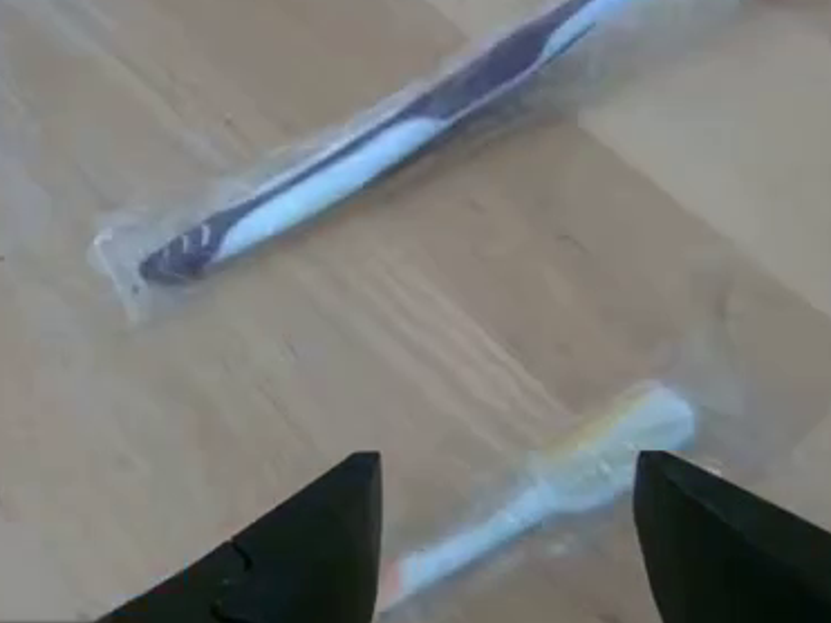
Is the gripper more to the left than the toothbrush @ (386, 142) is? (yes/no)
No
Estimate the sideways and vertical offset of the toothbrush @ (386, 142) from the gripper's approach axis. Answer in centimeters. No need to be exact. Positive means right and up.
[-2, 4]
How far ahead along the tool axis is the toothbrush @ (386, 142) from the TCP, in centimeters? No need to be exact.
7
